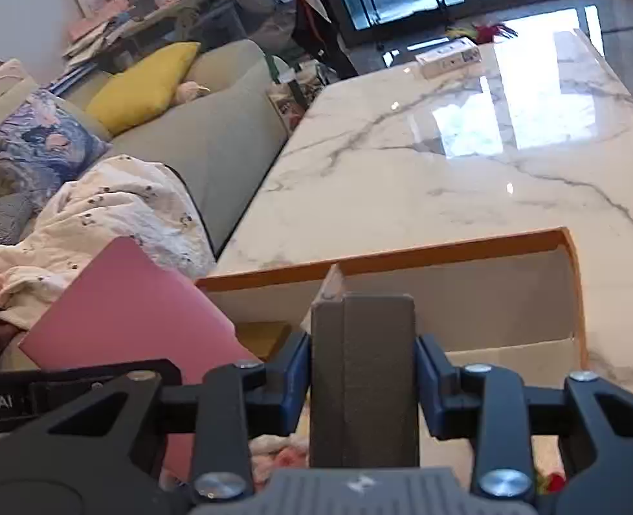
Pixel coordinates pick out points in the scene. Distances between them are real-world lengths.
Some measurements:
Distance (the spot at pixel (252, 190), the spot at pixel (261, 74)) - 0.46 m
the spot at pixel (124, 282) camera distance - 0.20 m
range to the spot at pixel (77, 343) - 0.19 m
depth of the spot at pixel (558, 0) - 2.17 m
